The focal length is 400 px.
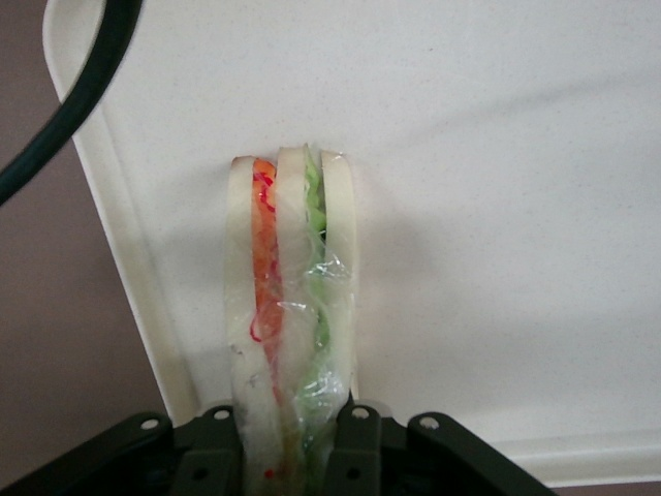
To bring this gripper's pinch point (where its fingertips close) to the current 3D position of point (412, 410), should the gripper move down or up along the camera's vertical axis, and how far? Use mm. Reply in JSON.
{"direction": "down", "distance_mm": 28}

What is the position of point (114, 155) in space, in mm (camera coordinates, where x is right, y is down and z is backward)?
(-100, -45, -182)

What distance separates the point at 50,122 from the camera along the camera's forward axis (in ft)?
0.588

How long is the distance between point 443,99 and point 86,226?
0.179 m

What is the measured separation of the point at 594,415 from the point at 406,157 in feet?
0.509

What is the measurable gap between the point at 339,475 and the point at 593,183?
155 mm

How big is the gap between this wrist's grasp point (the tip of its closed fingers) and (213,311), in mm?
63

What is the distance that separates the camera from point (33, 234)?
203 mm

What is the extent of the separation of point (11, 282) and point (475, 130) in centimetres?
24.4

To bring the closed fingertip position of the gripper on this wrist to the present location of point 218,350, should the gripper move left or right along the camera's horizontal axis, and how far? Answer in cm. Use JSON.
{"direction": "left", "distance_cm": 4.6}

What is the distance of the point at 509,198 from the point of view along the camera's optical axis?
0.561 feet

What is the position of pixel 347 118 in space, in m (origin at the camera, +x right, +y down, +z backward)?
(0.006, -0.057, -0.169)

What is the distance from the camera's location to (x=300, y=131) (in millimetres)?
172

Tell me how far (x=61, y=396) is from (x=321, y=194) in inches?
7.96

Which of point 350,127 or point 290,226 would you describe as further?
point 350,127

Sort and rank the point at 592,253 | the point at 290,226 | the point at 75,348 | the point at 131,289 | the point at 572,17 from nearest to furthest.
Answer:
the point at 290,226, the point at 572,17, the point at 592,253, the point at 131,289, the point at 75,348

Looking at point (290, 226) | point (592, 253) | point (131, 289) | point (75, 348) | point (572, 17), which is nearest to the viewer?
point (290, 226)

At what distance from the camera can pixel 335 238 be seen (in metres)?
0.131

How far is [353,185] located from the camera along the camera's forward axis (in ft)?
0.579

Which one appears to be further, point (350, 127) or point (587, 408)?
point (587, 408)

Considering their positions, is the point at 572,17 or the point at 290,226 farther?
the point at 572,17

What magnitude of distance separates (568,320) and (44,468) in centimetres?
19.8

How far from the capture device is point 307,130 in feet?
0.564

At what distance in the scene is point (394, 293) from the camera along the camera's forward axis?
0.615ft

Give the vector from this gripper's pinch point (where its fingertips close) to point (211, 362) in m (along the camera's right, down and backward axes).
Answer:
(-0.051, 0.004, -0.043)

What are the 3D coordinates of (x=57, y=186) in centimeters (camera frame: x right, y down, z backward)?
(-13.5, -3.3, -19.5)

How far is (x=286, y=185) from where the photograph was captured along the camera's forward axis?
0.135 metres
